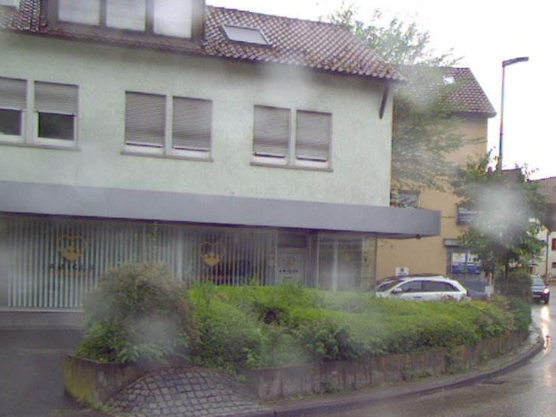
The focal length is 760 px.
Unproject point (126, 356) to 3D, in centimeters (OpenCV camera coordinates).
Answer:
(-186, 176, 929)

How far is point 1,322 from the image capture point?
17.6 m

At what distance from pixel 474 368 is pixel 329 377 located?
3.88 meters

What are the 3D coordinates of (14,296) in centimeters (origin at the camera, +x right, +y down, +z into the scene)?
(-623, 204, 1814)

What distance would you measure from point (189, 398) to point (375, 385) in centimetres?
360

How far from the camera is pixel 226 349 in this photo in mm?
10211

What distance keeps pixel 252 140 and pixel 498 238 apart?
6.77 m

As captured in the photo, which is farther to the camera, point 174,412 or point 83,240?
point 83,240

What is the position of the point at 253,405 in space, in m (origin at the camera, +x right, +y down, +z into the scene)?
(-0.31, 2.44, 9.63)

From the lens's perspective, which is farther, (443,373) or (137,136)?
(137,136)

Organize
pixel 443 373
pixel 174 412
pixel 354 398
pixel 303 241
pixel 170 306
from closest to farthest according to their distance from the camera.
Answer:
pixel 174 412 < pixel 170 306 < pixel 354 398 < pixel 443 373 < pixel 303 241

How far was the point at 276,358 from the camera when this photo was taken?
34.3 feet

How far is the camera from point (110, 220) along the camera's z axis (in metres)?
19.3

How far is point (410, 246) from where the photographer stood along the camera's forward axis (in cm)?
3388

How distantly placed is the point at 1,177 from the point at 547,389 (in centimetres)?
1241

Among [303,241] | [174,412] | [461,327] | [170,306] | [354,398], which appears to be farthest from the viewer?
[303,241]

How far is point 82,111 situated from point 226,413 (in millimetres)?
11304

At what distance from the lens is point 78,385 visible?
933 centimetres

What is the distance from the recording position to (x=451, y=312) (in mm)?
14883

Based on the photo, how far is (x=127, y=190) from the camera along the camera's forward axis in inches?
714

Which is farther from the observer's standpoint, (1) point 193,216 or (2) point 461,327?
(1) point 193,216

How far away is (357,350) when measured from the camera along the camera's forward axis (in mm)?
11499

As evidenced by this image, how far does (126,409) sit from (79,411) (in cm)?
71
